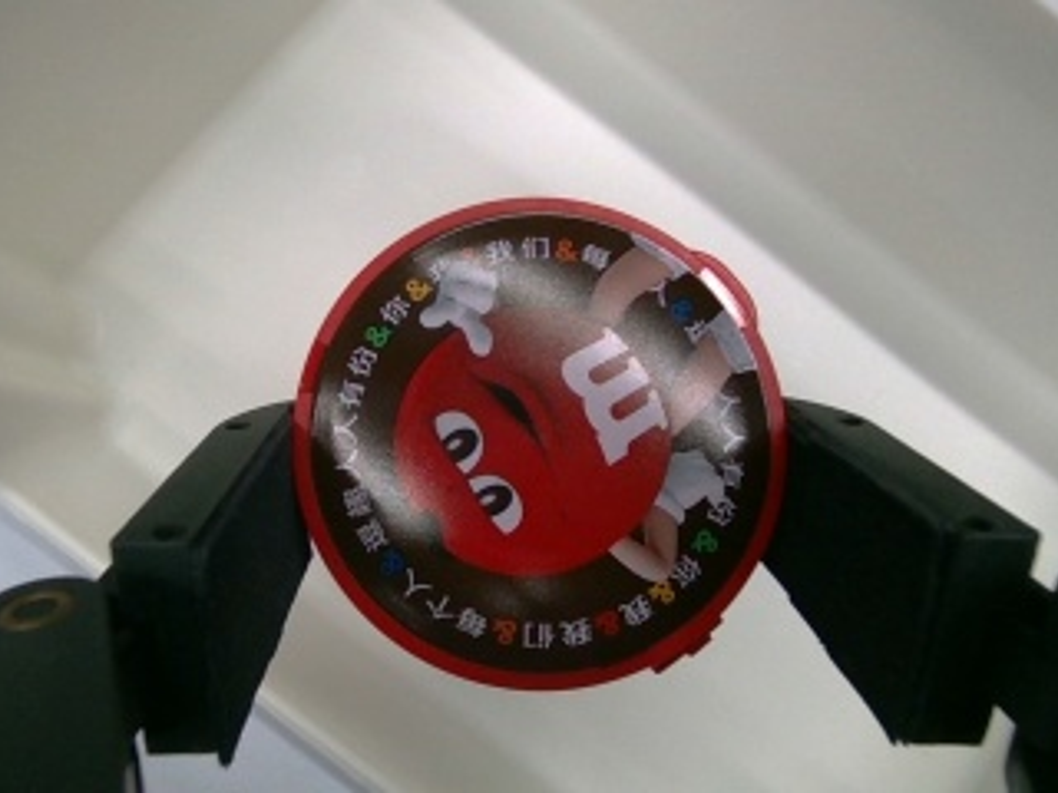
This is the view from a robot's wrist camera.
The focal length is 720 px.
Question: To be at the white tray at pixel 97,186, must the round red candy tin at pixel 540,444 go farther from the camera or closer to it?
Answer: farther

Question: Toward which side of the frame must the white tray at pixel 97,186 be moved to get to the round red candy tin at pixel 540,444? Say left or right.
Answer: right

Question: Is the round red candy tin at pixel 540,444 less than 80 millimetres wide? (Y/N)
Answer: Y

Question: which way does the white tray at pixel 97,186 move in the image to get to the round red candy tin at pixel 540,444, up or down?
Answer: down

